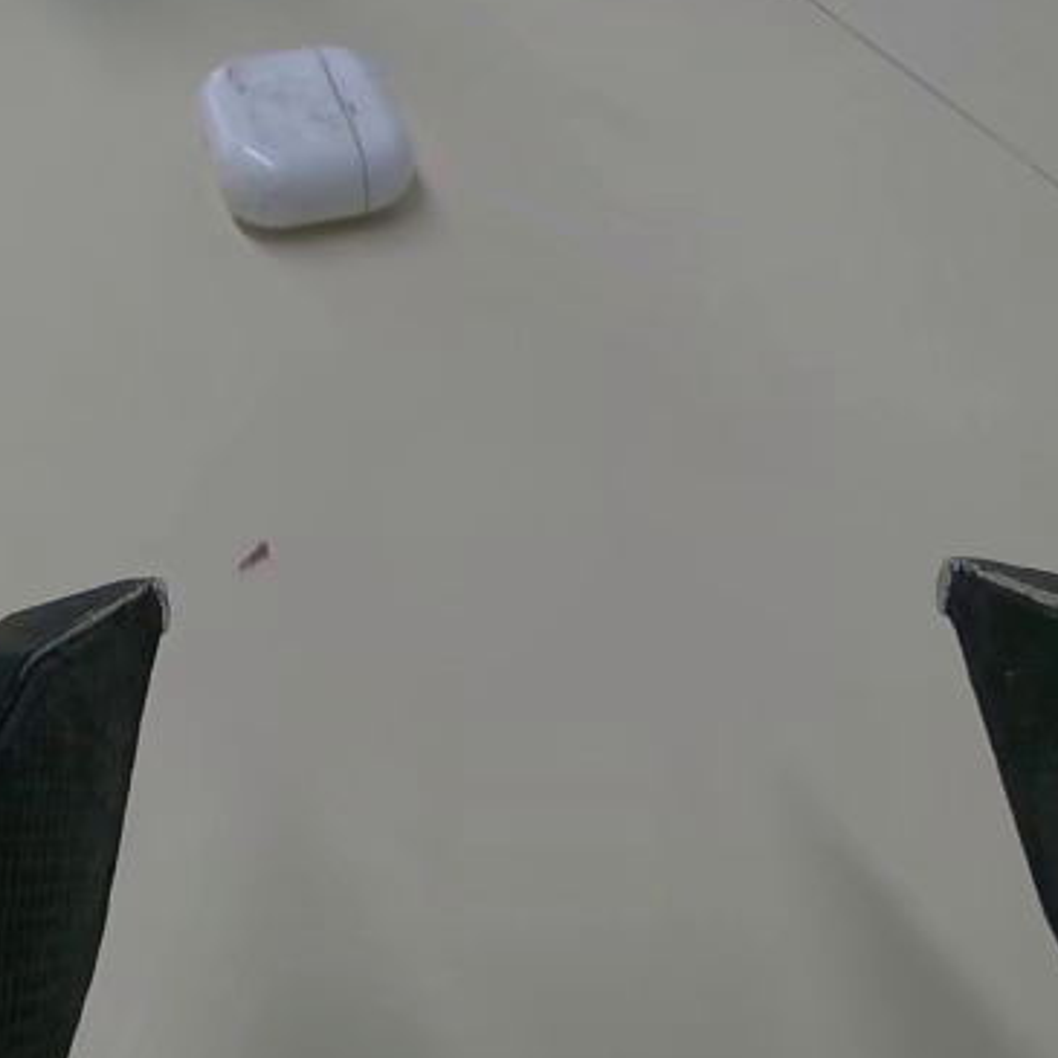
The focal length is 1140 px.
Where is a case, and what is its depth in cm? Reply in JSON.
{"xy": [305, 137], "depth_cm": 24.5}
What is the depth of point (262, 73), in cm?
25.8
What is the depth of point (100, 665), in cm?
8.6
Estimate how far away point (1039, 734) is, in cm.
8.7
